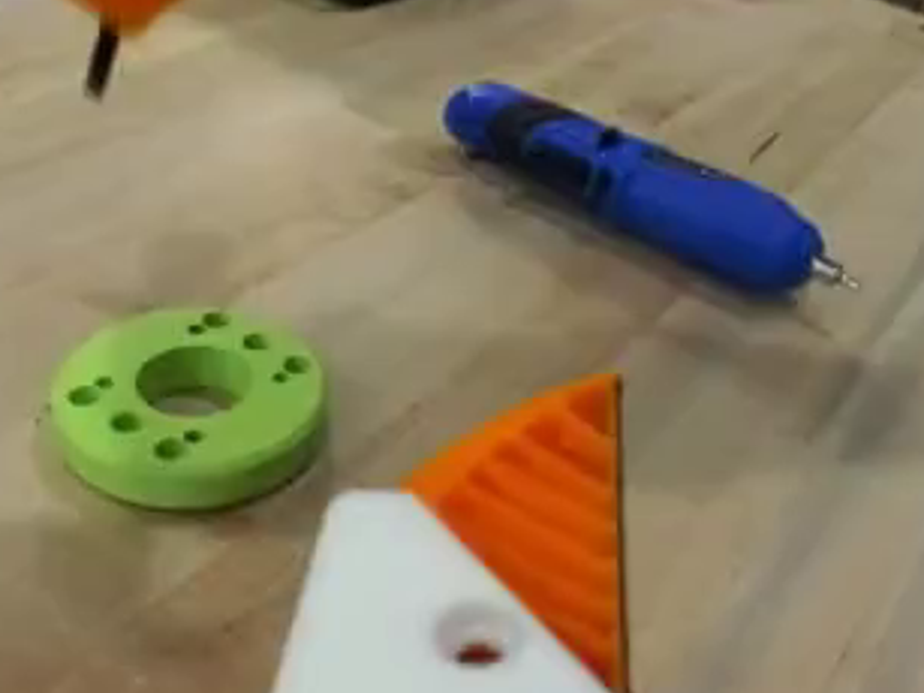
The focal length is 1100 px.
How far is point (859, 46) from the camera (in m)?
0.815
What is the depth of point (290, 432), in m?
0.364
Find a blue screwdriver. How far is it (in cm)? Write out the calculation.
Pixel: (672, 200)
Opposite edges: (632, 236), (670, 155)
Apparent size = √((670 − 632)² + (236 − 155)²) = 89 px
Actual size ≈ 4.2 cm
Distance from the camera = focal length × actual size / apparent size = 1100 × 4.2 / 89 = 51.9 cm
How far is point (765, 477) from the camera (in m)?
0.423
